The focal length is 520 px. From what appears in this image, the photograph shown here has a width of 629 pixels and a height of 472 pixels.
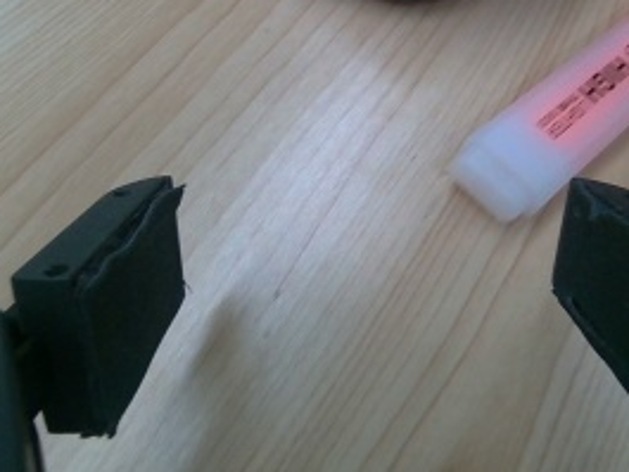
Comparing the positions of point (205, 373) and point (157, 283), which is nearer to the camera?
point (157, 283)

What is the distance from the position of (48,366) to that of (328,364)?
6.5 cm

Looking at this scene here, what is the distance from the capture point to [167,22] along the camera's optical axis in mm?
160

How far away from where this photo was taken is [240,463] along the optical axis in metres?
0.115

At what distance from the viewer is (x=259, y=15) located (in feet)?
0.528

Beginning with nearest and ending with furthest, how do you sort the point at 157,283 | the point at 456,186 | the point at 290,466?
the point at 157,283, the point at 290,466, the point at 456,186

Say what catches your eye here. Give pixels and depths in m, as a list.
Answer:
- orange highlighter (604, 84): 0.134 m

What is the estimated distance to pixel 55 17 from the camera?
6.35 inches

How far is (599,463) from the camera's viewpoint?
0.371 ft

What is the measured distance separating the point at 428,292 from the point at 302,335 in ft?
0.107

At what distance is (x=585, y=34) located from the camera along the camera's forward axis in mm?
158

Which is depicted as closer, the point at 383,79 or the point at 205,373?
the point at 205,373

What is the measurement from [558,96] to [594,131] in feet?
0.043

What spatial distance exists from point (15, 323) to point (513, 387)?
0.334 feet

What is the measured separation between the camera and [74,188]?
139 mm

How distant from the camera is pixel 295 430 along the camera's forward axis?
117 mm

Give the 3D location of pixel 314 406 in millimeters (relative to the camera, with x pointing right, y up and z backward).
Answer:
(0, -39, -119)

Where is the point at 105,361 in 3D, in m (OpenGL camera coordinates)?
(-0.029, -0.018, -0.074)
